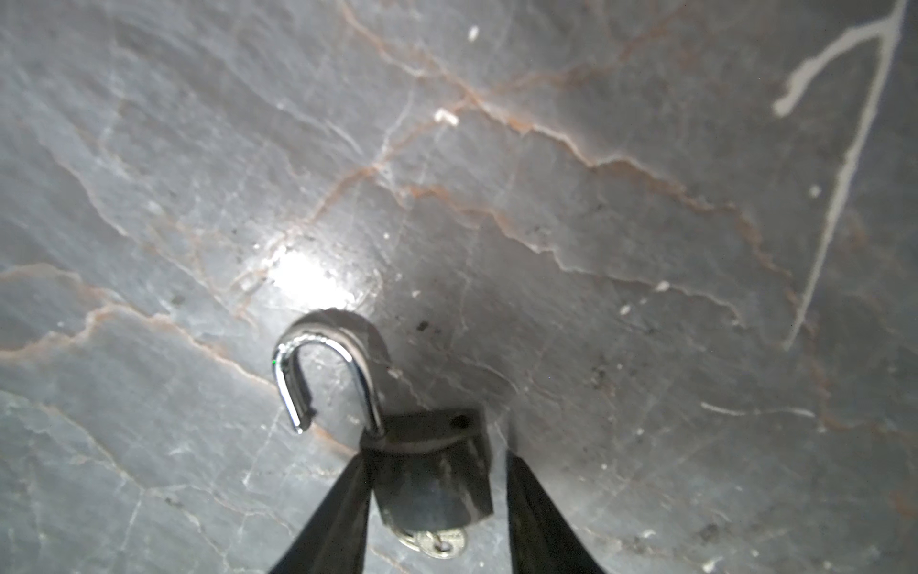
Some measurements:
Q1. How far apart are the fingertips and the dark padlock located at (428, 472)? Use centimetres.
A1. 1.9 centimetres

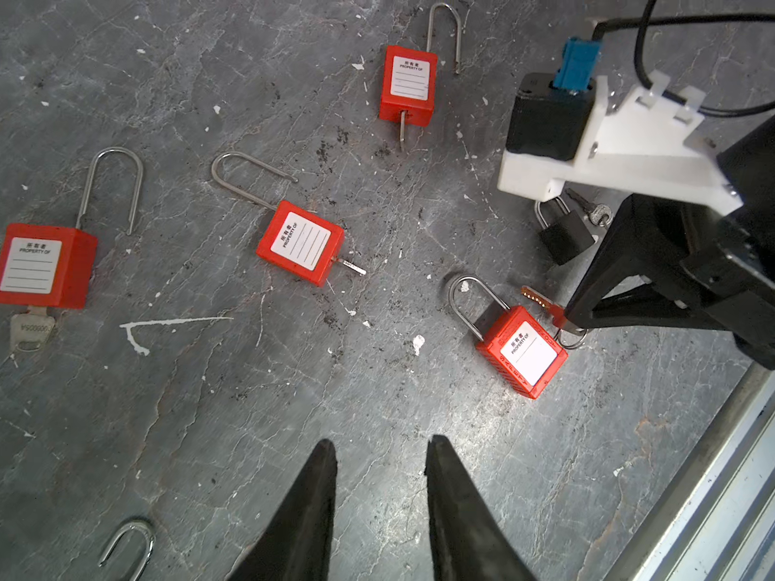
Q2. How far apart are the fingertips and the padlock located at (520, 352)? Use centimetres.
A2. 15.2 centimetres

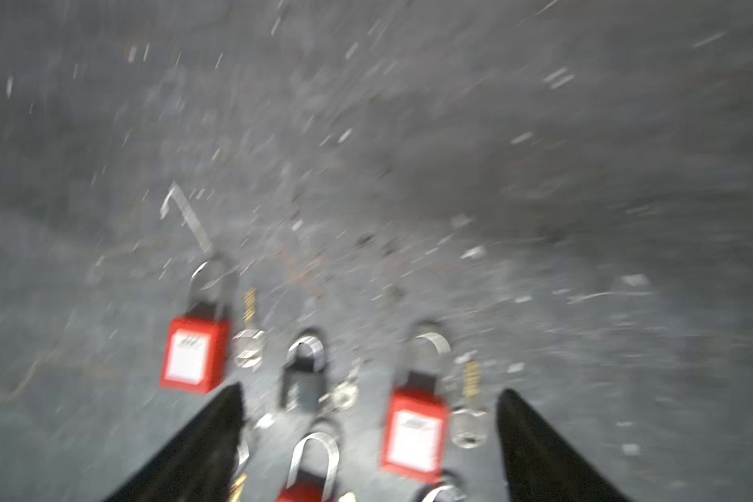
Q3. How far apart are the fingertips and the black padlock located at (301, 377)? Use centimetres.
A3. 15.7 centimetres

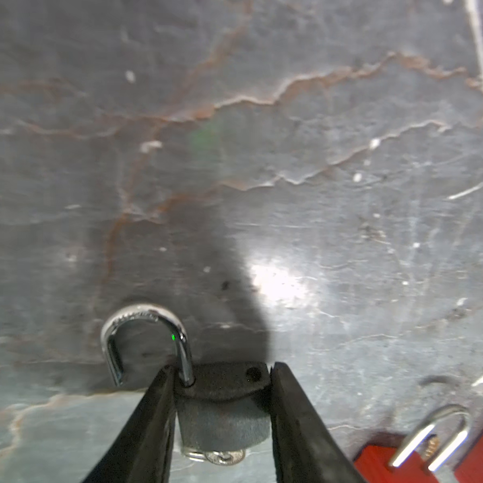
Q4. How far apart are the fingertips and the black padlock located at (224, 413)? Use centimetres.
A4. 0.9 centimetres

